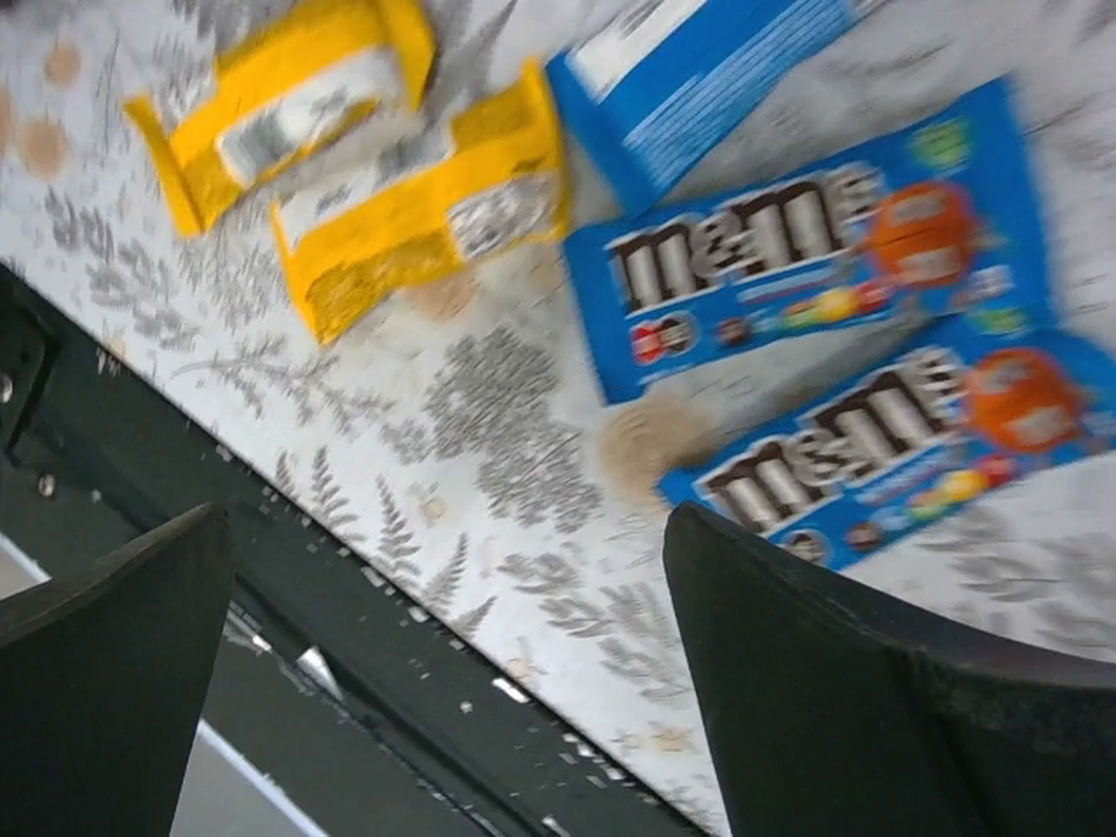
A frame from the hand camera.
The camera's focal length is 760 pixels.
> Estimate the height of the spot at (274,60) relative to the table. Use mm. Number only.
28
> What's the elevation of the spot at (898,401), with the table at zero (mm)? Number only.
23
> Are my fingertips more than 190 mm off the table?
No.
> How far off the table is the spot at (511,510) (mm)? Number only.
0
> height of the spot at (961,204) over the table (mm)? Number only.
23
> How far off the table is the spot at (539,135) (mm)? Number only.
18
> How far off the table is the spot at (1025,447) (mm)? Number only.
25
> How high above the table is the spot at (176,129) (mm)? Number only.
21
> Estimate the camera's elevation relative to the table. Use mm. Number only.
283
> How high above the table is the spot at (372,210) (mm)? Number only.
23
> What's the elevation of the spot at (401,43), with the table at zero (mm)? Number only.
16
